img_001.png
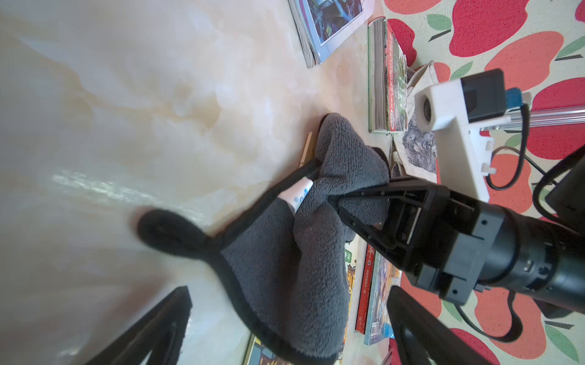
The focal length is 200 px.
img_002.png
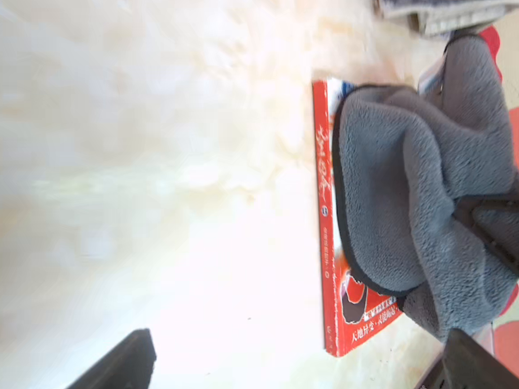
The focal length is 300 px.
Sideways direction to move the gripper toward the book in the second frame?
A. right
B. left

A. right

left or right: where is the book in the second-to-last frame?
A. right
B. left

A. right

